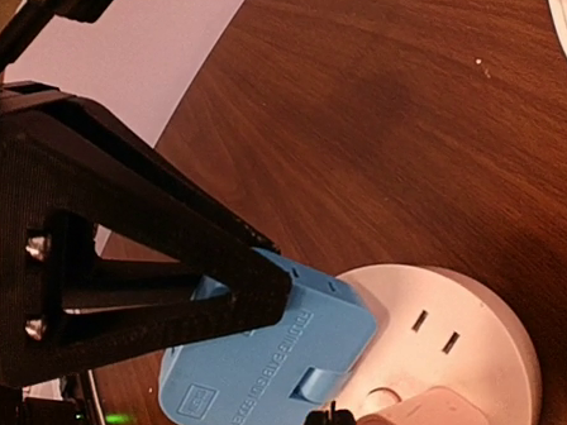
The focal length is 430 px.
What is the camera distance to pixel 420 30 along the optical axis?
21.2 cm

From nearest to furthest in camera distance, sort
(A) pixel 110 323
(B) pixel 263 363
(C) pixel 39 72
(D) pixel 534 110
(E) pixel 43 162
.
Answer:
(E) pixel 43 162
(A) pixel 110 323
(B) pixel 263 363
(D) pixel 534 110
(C) pixel 39 72

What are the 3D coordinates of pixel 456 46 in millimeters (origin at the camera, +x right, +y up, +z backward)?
(86, 84, -193)

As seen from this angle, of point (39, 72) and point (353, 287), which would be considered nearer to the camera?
point (353, 287)

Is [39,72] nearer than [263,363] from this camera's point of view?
No

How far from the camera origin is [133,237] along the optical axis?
0.09 m

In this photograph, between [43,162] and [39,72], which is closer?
[43,162]

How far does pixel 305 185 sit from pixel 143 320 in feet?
0.51

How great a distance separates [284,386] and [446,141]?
128mm

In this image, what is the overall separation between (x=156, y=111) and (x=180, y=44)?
0.07m

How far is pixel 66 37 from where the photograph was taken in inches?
14.29

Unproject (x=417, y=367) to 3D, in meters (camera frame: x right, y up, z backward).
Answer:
(0.041, -0.049, -0.124)

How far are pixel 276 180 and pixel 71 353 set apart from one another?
187 millimetres

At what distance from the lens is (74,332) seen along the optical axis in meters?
0.10

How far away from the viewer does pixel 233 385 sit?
0.12m

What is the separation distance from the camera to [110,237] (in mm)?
452

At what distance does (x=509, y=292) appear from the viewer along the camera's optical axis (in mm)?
145

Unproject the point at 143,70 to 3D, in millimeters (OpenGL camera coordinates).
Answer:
(-144, 142, -405)

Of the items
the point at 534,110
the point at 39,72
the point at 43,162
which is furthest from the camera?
the point at 39,72

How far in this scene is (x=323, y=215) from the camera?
0.745 feet

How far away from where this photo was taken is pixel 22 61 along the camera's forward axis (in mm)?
357

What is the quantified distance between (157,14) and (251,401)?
1.237 ft

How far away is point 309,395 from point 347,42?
209 mm
